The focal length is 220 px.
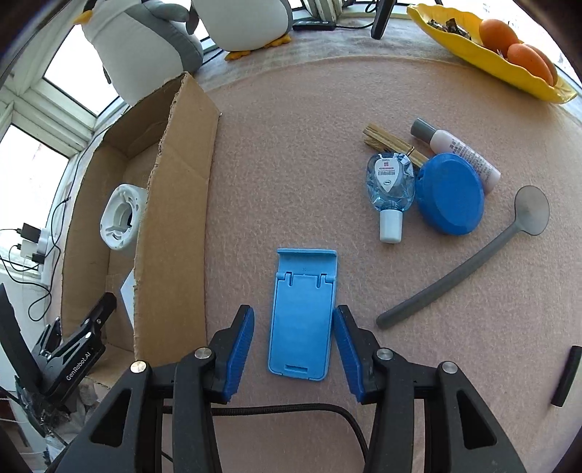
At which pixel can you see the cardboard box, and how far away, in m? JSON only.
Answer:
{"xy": [175, 233], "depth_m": 0.123}

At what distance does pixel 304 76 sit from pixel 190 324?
0.799 ft

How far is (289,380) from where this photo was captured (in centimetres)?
12.2

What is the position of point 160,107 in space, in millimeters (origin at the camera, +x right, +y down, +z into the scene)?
(-141, -155, 174)

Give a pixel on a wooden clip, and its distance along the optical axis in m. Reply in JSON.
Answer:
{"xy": [389, 144], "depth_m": 0.124}

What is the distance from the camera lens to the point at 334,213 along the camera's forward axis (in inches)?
5.42

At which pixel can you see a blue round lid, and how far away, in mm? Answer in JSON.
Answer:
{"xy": [451, 193], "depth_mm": 99}

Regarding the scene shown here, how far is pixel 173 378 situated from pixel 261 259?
93 mm

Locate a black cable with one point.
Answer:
(291, 408)

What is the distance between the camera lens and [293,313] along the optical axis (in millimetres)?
125

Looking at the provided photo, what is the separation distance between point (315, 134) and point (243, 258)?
0.356ft

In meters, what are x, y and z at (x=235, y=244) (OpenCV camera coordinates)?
(-0.039, -0.005, 0.153)

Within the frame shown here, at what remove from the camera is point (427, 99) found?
0.444 ft

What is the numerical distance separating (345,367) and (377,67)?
0.257 meters

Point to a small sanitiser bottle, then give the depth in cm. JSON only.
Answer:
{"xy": [389, 189], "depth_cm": 11.4}

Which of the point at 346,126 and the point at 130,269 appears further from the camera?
the point at 130,269

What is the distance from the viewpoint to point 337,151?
0.483 feet

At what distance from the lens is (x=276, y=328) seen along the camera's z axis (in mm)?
126

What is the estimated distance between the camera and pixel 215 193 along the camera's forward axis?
16.9cm

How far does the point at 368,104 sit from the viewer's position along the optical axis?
15.0 cm

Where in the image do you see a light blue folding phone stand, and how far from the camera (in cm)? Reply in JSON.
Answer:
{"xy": [303, 315], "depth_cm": 12.4}

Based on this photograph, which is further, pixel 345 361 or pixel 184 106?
pixel 184 106
